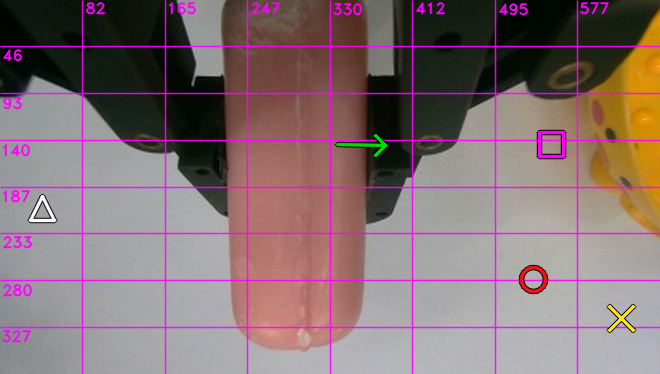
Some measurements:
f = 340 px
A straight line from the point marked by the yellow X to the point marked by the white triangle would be 372 millimetres long.
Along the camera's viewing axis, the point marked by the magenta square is 173 millimetres out.
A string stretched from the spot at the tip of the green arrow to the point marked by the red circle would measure 176 millimetres.
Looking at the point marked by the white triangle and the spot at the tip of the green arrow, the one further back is the point marked by the white triangle.
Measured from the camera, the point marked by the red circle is 200 millimetres away.
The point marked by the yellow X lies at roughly 201 millimetres from the camera.
